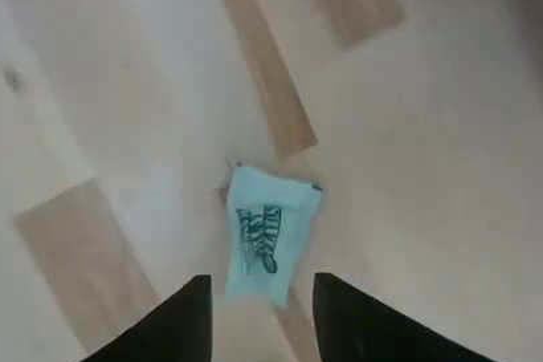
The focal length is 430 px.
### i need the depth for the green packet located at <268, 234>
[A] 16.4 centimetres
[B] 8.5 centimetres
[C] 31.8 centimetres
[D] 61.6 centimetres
[A] 16.4 centimetres

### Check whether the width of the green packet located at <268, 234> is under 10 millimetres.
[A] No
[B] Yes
[A] No

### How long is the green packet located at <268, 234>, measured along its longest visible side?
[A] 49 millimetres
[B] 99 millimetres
[A] 49 millimetres

